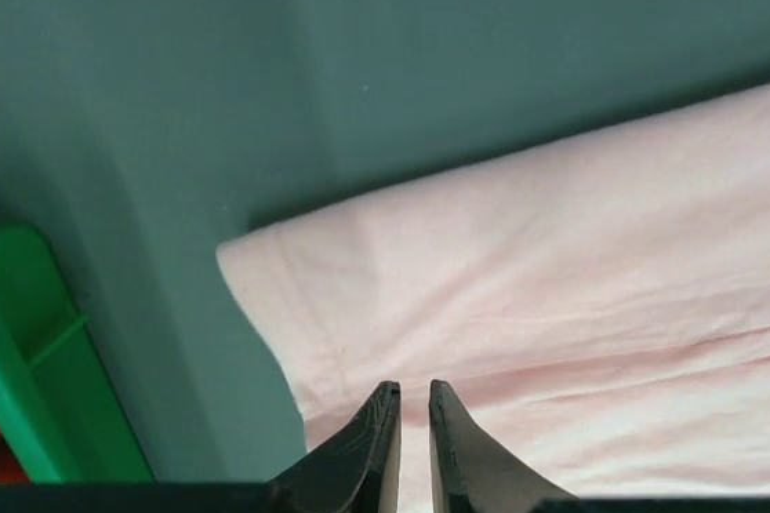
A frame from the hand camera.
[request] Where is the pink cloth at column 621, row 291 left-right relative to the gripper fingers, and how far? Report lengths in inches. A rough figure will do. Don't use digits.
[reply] right: three inches
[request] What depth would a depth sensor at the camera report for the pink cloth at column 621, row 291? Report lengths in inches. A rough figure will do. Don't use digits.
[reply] eight inches
